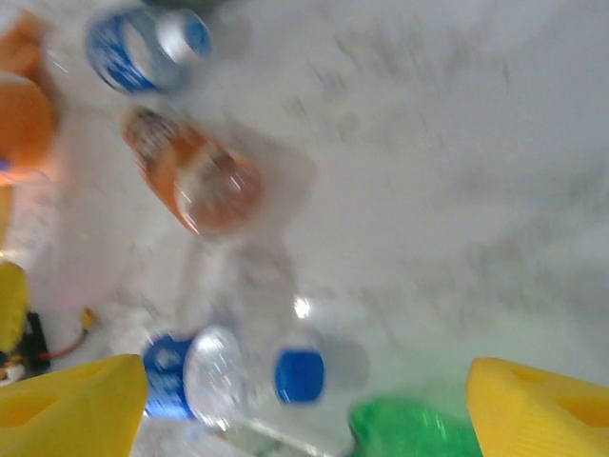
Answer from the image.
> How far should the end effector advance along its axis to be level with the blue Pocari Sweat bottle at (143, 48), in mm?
The blue Pocari Sweat bottle at (143, 48) is 232 millimetres ahead.
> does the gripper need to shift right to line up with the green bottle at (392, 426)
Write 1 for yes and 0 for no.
1
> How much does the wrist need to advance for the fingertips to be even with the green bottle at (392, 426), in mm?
About 48 millimetres, forward only.
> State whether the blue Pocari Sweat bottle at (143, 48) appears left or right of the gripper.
Left, judging by the image.
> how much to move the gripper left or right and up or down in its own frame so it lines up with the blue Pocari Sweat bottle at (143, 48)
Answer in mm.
Aligning the claw with the blue Pocari Sweat bottle at (143, 48) in the gripper frame takes 121 millimetres left and 81 millimetres up.
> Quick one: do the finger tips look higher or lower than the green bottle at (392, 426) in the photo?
The finger tips are higher in the photo.
